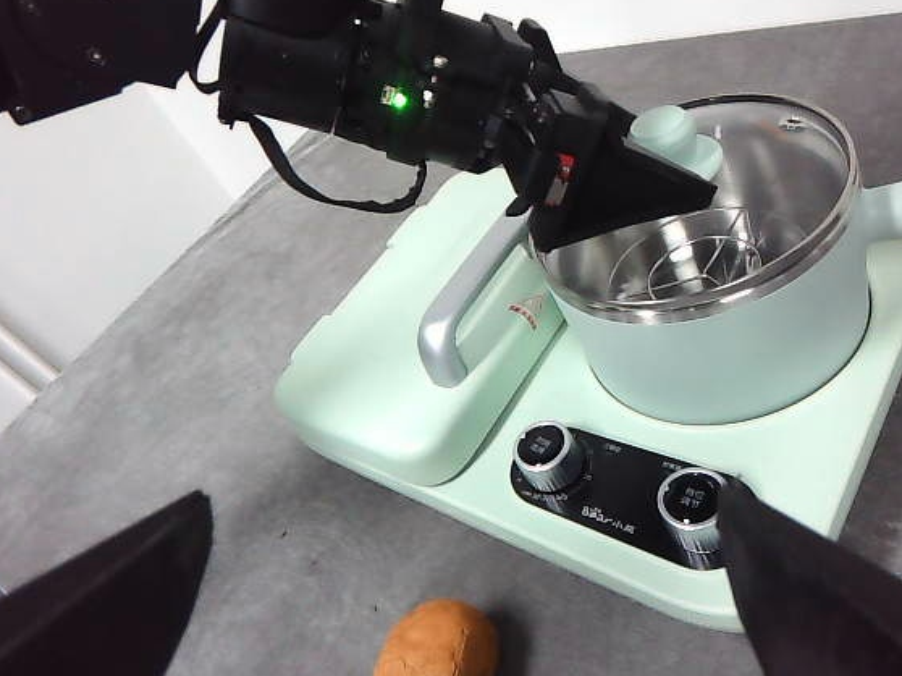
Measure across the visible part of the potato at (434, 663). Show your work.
True span ≈ 6.4 cm
Edges: (375, 663), (497, 663)
Span in the image = 497 − 375 = 122 px
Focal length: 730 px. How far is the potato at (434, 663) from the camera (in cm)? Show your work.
Distance from the camera = focal length × true span ÷ span in the image = 730 × 6.4 ÷ 122 = 38.3 cm
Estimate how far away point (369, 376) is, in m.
0.471
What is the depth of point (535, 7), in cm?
86.0
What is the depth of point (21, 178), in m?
1.396
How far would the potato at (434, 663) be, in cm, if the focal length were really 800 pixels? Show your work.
Distance from the camera = focal length × true span ÷ span in the image = 800 × 6.4 ÷ 122 = 42.0 cm
